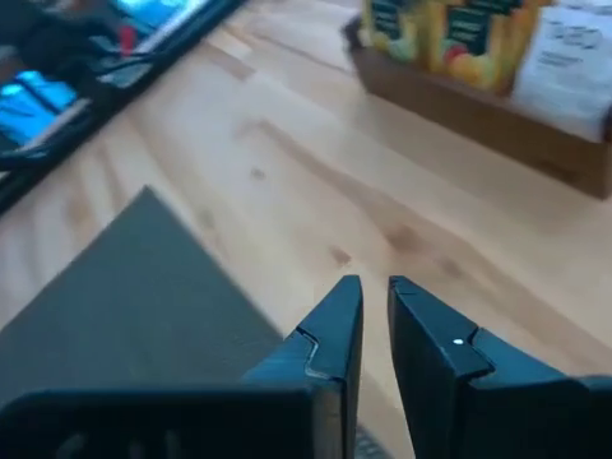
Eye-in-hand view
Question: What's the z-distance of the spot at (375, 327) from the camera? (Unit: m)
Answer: 0.260 m.

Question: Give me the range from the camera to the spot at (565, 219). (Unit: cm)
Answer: 23.4 cm.

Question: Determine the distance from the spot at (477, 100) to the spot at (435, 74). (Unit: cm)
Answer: 4.6 cm.

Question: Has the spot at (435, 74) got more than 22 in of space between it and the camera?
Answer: No.

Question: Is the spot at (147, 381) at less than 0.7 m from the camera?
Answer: Yes.

